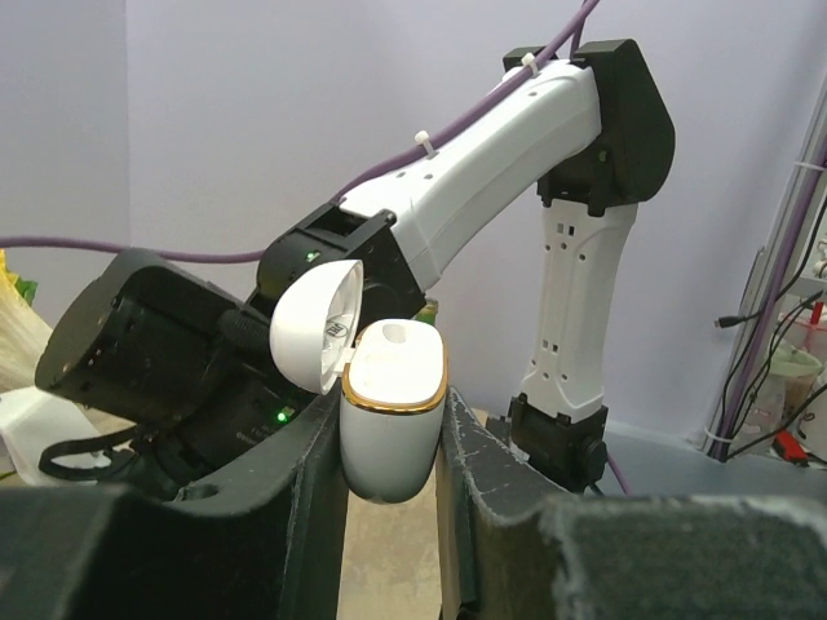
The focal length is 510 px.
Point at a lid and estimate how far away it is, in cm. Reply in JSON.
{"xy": [314, 323], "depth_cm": 10.9}
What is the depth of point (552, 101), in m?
0.307
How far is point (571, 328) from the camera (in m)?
0.426
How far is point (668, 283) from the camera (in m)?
0.715
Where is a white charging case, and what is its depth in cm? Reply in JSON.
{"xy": [392, 368], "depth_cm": 11.3}
